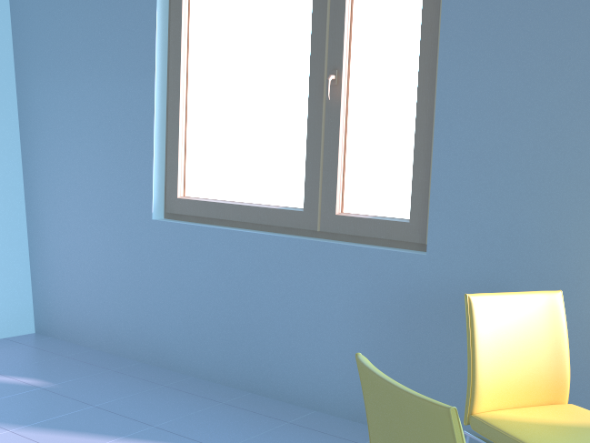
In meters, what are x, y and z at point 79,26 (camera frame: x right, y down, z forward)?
(-1.09, -0.98, 4.13)

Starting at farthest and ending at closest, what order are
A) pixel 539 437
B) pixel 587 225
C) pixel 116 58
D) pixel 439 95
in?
pixel 116 58 → pixel 439 95 → pixel 587 225 → pixel 539 437

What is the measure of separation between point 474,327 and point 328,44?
149cm

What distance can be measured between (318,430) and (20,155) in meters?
2.40

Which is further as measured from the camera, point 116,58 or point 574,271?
point 116,58

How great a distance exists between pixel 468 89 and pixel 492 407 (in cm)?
116

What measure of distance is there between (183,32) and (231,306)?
1289 millimetres

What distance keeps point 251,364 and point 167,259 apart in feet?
2.20

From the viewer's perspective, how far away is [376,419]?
152 centimetres

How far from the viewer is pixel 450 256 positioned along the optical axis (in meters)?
2.94

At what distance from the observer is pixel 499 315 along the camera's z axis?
2312 mm

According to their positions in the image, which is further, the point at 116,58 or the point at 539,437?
the point at 116,58

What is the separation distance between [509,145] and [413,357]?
0.88m

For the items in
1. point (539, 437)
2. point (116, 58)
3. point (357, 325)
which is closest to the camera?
point (539, 437)

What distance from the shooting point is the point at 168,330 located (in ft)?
12.7

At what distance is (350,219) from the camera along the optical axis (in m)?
3.26

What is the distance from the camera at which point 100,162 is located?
13.4ft

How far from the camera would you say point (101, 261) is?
4.13 m

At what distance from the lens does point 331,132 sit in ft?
10.8

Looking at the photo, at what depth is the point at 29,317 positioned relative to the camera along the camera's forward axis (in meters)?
4.47

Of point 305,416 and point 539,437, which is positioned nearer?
point 539,437

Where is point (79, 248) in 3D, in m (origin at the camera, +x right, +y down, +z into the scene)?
(-1.12, 0.14, 4.23)

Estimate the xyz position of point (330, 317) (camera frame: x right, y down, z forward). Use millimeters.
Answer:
(145, 394, 3282)
